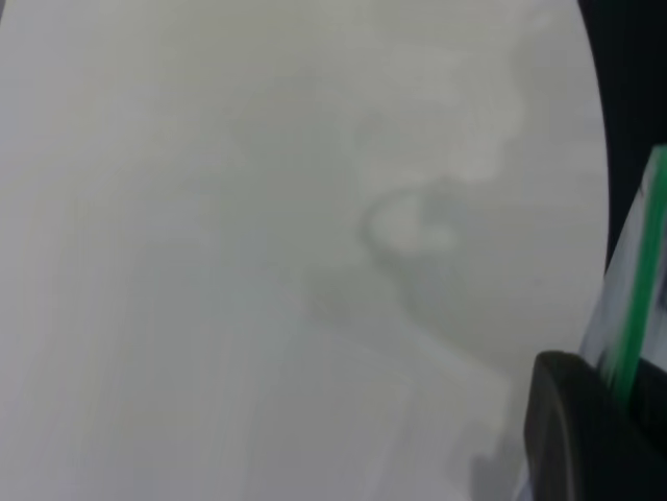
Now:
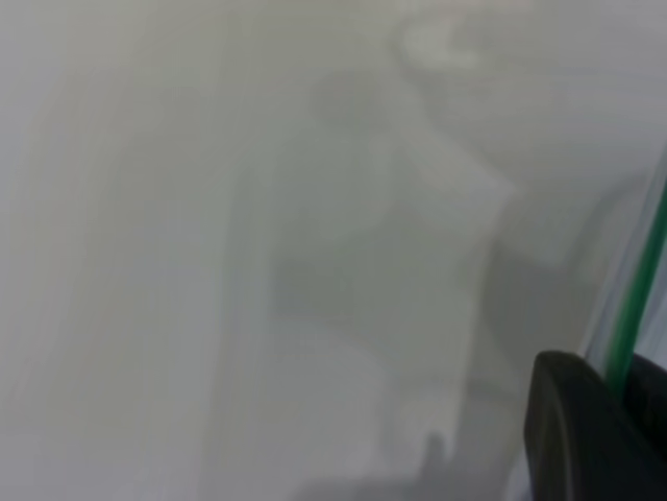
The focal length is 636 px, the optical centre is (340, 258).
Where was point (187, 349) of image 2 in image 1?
out of view
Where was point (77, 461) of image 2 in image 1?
out of view
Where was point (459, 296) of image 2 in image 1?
out of view
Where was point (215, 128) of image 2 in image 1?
[188, 350]
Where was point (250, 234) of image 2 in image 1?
[228, 466]
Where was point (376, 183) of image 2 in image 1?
[350, 397]
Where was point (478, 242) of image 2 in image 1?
[461, 458]
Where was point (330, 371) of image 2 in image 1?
out of view
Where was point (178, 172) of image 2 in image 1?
[155, 402]
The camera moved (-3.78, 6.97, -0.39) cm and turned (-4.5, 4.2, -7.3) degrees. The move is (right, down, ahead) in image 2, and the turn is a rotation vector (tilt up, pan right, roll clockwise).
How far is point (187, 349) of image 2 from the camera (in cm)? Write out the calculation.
In image 1: out of view, so can't triangulate
Depth ≈ 25.9 cm
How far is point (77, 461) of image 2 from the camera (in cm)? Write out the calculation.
In image 1: out of view, so can't triangulate
Depth ≈ 24.7 cm
